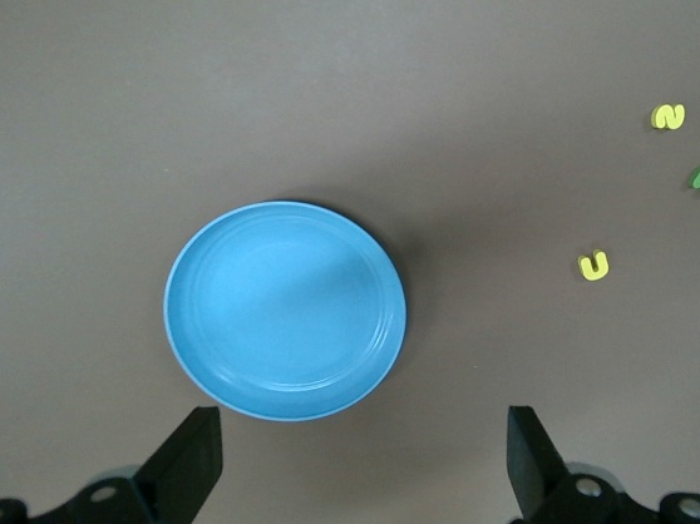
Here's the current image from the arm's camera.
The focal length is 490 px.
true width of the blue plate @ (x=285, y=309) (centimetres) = 19
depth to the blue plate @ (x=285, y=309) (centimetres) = 42
